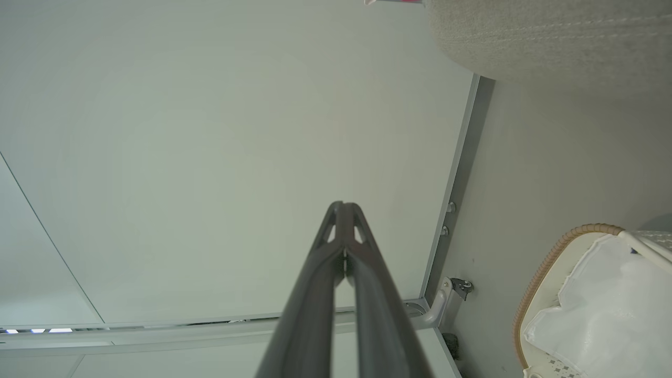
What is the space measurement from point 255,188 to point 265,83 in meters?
0.27

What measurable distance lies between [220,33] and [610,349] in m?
0.88

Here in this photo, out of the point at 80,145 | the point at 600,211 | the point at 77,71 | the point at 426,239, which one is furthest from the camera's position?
the point at 426,239

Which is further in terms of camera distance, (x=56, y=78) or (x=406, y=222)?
(x=406, y=222)

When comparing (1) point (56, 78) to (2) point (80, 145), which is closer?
(1) point (56, 78)

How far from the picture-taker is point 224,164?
0.66m

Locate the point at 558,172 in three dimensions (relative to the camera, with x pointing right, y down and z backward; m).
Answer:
(0.438, -0.029, -0.496)

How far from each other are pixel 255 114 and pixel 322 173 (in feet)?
0.74

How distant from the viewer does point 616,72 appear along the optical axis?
0.501 ft

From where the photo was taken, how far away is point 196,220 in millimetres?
724

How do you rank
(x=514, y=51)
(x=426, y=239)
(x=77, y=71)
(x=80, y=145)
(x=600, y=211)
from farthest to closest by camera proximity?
(x=426, y=239)
(x=80, y=145)
(x=77, y=71)
(x=600, y=211)
(x=514, y=51)

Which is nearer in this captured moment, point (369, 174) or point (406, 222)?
point (369, 174)

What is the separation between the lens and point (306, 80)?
1.954ft

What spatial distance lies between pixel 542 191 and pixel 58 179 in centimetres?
114.5

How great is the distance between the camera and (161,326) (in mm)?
914

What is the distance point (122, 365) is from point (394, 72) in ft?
3.84

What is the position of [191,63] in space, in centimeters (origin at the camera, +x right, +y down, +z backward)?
(-31.4, -27.1, -55.2)

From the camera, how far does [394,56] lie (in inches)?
23.21

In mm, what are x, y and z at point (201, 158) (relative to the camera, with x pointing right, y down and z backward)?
(-339, -75, -646)

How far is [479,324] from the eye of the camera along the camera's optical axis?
2.459 ft

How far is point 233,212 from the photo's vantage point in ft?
2.39

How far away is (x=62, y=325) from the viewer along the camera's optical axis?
84.9 centimetres

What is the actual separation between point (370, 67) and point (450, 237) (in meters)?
0.63
